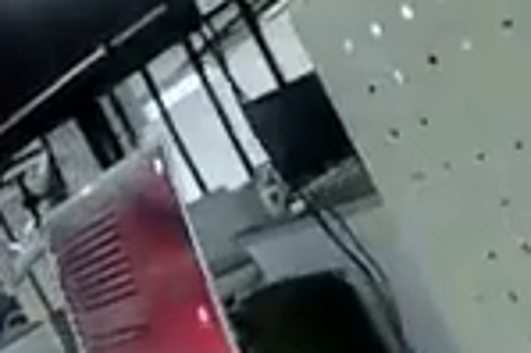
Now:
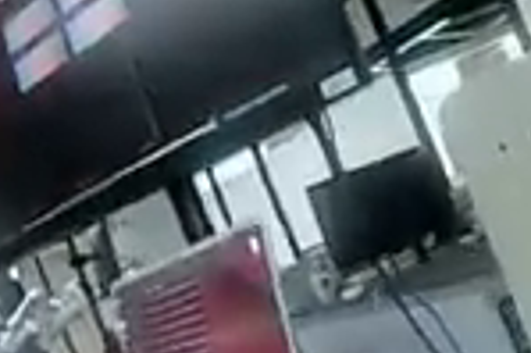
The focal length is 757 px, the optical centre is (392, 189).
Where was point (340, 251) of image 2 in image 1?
[286, 163]
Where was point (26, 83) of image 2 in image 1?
out of view
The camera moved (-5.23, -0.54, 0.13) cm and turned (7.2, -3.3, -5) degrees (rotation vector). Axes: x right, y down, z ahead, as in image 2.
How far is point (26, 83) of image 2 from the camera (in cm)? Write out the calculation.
Same point in image 1: out of view, so can't triangulate
Depth ≈ 68.8 cm
